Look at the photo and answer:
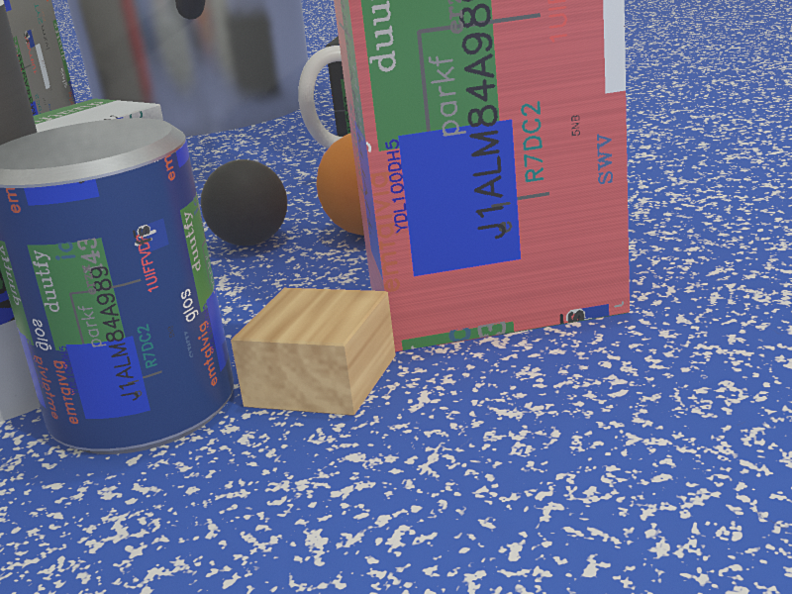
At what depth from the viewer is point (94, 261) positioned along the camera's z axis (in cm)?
33.6

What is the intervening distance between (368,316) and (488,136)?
8.5 centimetres

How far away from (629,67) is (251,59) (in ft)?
1.086

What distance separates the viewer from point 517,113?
1.277 feet

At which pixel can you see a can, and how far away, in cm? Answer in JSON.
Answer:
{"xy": [112, 283], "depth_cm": 34.1}

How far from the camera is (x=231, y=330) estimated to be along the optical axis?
0.461 m

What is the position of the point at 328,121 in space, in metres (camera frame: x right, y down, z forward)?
(-0.056, -0.145, 0.823)

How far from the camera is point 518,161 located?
0.397 m

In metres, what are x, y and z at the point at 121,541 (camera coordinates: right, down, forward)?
(-0.088, 0.078, 0.320)

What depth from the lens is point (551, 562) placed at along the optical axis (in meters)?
0.288

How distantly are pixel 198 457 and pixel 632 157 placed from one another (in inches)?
15.12

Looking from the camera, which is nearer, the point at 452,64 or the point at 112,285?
the point at 112,285

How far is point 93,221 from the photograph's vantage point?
13.04 inches

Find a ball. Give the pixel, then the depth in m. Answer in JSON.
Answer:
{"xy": [244, 202], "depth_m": 0.535}

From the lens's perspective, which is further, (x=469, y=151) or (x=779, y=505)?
(x=469, y=151)

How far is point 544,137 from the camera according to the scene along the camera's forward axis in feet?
1.295

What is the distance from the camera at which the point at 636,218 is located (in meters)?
0.537

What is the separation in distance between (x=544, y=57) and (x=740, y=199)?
213 mm

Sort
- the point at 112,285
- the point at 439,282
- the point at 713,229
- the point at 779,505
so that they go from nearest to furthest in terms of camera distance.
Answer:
the point at 779,505 → the point at 112,285 → the point at 439,282 → the point at 713,229
